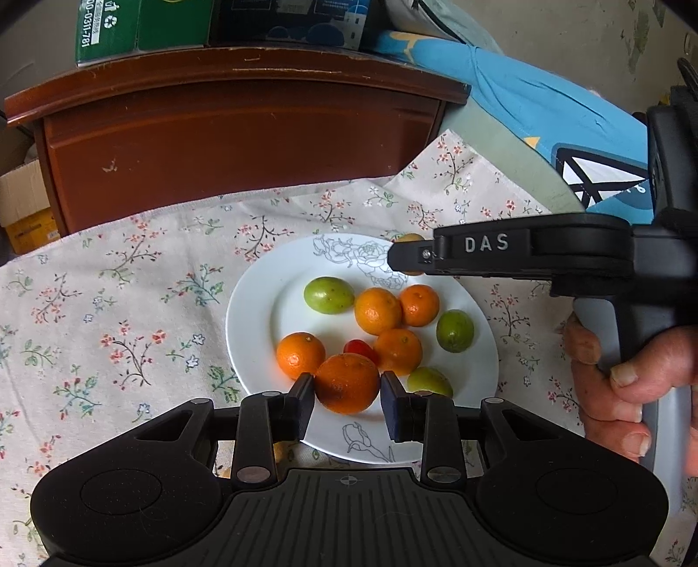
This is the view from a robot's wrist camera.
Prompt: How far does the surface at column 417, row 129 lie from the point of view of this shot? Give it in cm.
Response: ~35.6 cm

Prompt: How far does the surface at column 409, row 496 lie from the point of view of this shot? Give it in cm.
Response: ~5.3 cm

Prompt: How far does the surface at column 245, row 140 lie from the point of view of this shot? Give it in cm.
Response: ~26.9 cm

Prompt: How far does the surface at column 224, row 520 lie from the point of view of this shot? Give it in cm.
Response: ~4.5 cm

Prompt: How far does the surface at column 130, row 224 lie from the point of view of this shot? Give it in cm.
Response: ~25.4 cm

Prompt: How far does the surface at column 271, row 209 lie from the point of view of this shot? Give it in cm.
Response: ~31.2 cm

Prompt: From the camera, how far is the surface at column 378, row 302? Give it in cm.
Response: ~22.1 cm

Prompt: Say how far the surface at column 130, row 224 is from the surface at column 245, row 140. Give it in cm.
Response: ~13.8 cm

